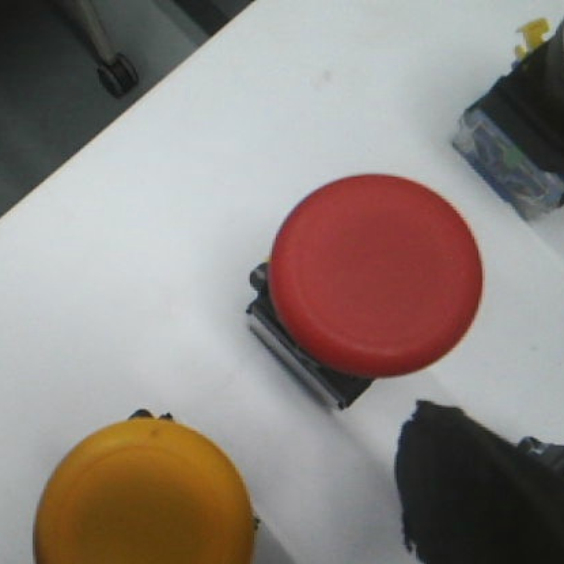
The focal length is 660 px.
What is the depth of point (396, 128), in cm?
22.8
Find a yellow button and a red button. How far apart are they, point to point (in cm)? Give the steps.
Yellow button: pixel (144, 533), depth ~ 11.4 cm
Red button: pixel (374, 277), depth ~ 12.8 cm
Difference in the image plane ~ 6.2 cm
Depth difference = 12.8 - 11.4 = 1.4 cm
Total distance = sqrt(difference in the image plane**2 + depth difference**2) = sqrt(6.2**2 + 1.4**2) = 6.4 cm
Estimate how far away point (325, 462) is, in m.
0.201
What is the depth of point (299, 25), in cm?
24.1
